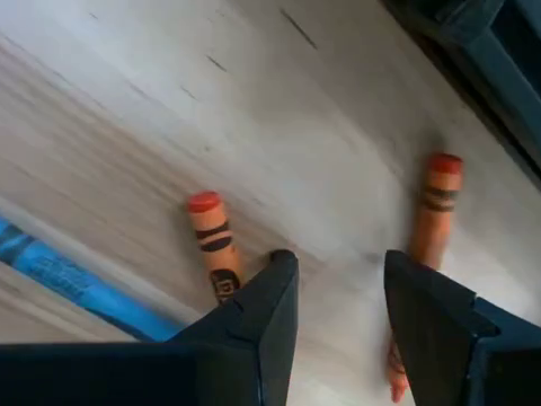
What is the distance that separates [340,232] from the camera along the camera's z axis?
0.352 ft

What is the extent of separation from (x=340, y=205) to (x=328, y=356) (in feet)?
0.19

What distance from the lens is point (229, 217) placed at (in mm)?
104

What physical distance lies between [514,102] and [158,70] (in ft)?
0.27

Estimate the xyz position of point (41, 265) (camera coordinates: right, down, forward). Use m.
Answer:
(-0.058, 0.016, 0.099)

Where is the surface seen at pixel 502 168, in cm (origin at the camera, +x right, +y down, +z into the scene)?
(6.9, -1.0, 10.1)

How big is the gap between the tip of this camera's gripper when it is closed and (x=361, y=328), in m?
0.03

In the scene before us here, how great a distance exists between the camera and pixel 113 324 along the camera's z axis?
0.351ft

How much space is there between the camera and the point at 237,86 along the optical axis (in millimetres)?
90

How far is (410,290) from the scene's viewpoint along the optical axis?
0.08m

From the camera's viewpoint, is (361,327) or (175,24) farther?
(361,327)

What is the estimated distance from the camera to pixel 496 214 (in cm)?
10.7

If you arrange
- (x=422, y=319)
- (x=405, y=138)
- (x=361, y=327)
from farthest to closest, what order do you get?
(x=361, y=327), (x=405, y=138), (x=422, y=319)

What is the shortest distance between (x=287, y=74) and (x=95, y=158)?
0.05 metres

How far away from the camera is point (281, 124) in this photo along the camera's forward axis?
0.09 meters

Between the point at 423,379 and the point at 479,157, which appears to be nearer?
the point at 423,379

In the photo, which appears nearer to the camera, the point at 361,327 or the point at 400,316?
the point at 400,316

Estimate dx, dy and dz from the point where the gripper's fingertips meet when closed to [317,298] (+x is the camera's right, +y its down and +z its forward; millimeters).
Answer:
(-8, 12, 9)

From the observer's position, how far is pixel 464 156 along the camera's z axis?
0.326 ft

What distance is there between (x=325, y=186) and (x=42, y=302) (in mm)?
87

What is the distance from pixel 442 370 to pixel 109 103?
9.3cm

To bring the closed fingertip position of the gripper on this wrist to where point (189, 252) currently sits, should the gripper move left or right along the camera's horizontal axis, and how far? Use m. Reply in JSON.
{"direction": "left", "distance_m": 0.046}

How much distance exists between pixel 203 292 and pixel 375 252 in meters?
0.05

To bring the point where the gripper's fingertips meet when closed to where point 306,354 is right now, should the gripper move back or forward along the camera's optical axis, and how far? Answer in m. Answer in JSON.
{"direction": "forward", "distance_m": 0.018}

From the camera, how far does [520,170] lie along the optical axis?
0.335 feet

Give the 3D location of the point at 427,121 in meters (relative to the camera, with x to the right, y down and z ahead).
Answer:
(0.043, -0.022, 0.095)

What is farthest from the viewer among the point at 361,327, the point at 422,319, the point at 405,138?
the point at 361,327
